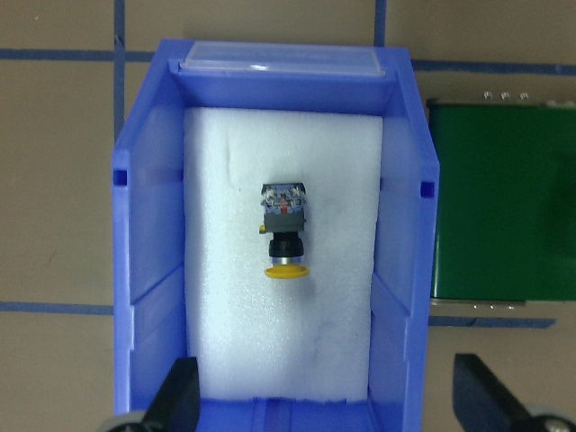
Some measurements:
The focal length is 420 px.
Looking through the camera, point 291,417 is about 36.5 cm away.
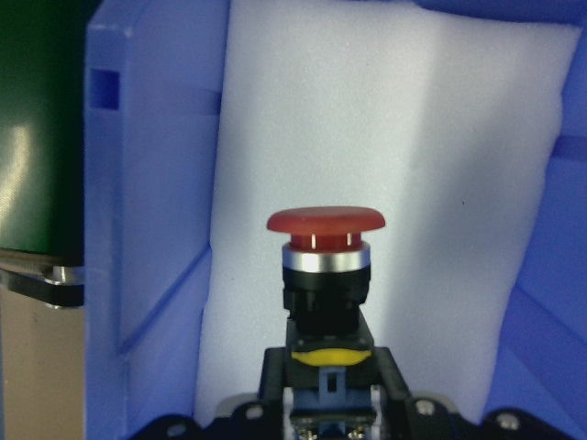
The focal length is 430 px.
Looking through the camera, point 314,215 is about 14.0 cm away.
